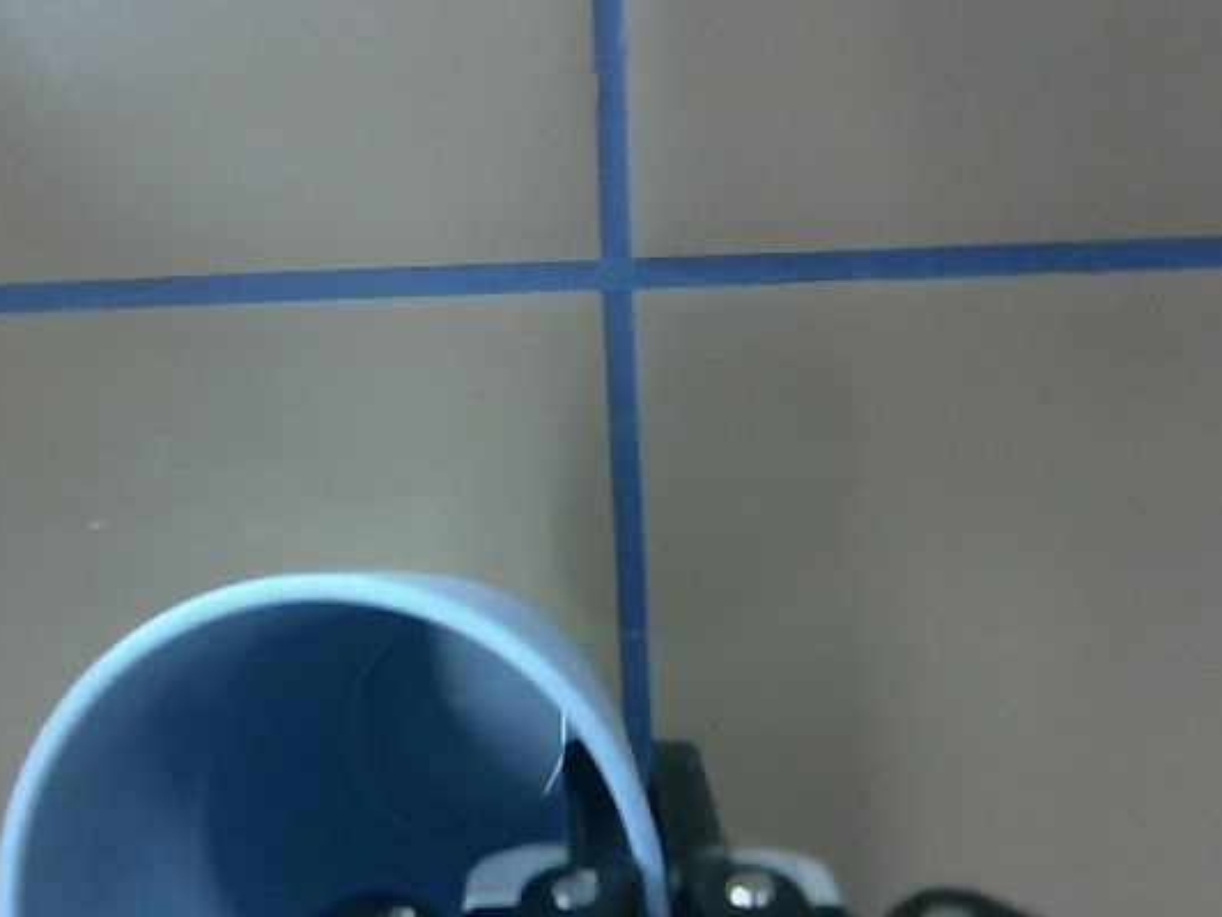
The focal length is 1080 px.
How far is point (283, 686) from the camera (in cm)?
19.6
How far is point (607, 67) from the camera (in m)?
0.340
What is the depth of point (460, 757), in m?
0.233
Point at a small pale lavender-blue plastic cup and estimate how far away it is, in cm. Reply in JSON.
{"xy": [297, 745], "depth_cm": 20.3}
